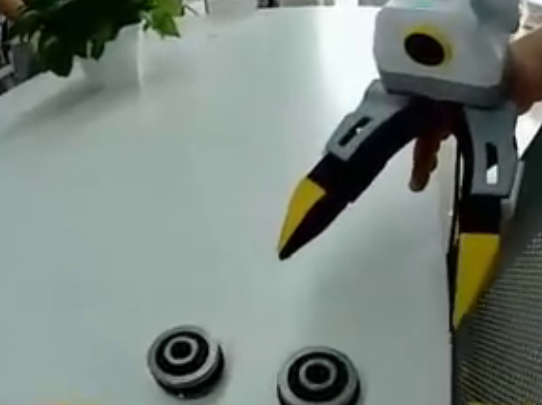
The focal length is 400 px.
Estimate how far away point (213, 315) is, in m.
0.258
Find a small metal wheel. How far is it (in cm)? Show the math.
Pixel: (317, 383)
Edges: (277, 386), (359, 386)
Size in pixels = 359 - 277 = 82 px
True size ~ 4.2 cm
Depth = focal length * true size / size in pixels = 400 * 4.2 / 82 = 20.5 cm
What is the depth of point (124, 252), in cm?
31.2
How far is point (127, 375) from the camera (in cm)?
21.8
